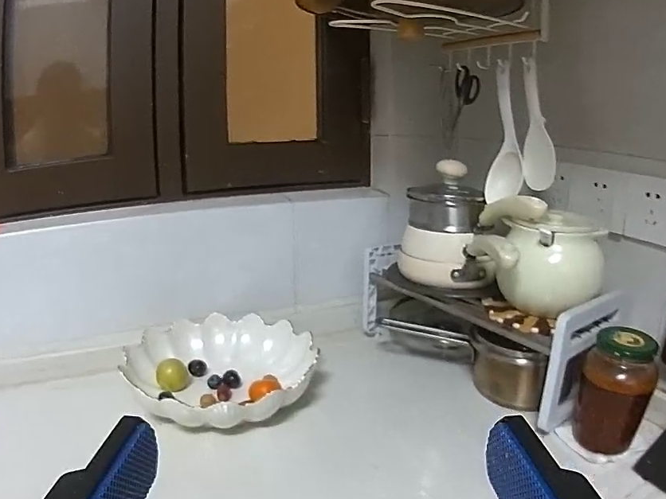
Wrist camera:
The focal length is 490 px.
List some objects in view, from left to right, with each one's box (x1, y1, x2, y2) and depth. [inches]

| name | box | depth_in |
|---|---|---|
| white scalloped bowl | [119, 314, 318, 429] | 30.7 |
| green fruit | [155, 358, 191, 393] | 26.6 |
| stainless steel saucepan | [378, 314, 548, 411] | 24.7 |
| white spoon | [484, 60, 523, 204] | 26.8 |
| white spoon | [521, 56, 557, 192] | 24.7 |
| glass jar | [574, 326, 659, 455] | 19.3 |

